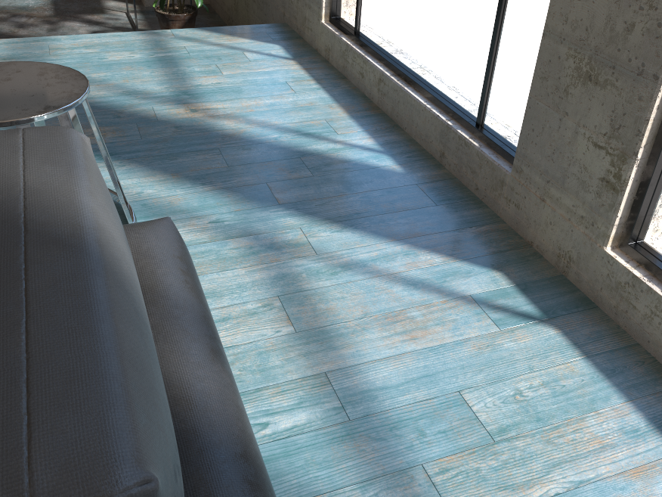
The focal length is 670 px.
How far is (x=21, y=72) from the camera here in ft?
6.25

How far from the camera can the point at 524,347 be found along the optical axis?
1770mm

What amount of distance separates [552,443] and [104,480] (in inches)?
46.5

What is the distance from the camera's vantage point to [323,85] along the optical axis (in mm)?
3270

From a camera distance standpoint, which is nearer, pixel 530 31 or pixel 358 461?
pixel 358 461

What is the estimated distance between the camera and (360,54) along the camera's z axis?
317 centimetres

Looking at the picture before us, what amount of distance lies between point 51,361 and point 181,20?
462cm

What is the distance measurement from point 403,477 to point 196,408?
0.57 meters

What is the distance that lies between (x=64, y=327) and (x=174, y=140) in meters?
2.04

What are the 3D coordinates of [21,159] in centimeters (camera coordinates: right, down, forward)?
(-48, -14, 104)

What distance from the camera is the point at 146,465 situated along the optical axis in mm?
620

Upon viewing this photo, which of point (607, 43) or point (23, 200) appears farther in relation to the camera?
point (607, 43)

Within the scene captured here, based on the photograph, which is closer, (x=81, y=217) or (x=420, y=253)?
(x=81, y=217)

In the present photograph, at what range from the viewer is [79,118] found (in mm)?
2801

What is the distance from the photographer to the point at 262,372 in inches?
64.7

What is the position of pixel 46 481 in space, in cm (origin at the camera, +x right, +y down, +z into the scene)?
(-24, 20, 57)

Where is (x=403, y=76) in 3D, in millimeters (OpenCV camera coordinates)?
(314, -749, 2900)

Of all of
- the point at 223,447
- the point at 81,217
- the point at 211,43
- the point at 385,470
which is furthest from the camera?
the point at 211,43

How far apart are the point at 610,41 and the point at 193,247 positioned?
131 centimetres

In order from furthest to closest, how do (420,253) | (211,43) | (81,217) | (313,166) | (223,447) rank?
(211,43) > (313,166) > (420,253) > (223,447) > (81,217)

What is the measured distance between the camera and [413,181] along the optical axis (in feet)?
8.20

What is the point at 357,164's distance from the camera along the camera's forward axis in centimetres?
259

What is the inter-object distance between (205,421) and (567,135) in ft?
4.56
